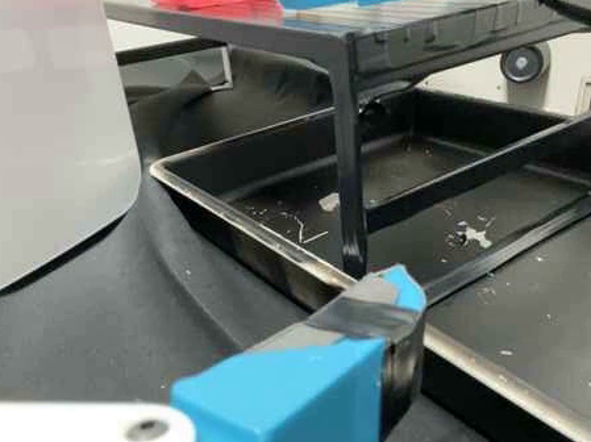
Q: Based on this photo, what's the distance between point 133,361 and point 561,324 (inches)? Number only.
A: 7.6
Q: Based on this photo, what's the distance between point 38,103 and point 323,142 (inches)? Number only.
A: 8.2
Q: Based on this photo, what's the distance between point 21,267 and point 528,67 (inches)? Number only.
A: 16.2
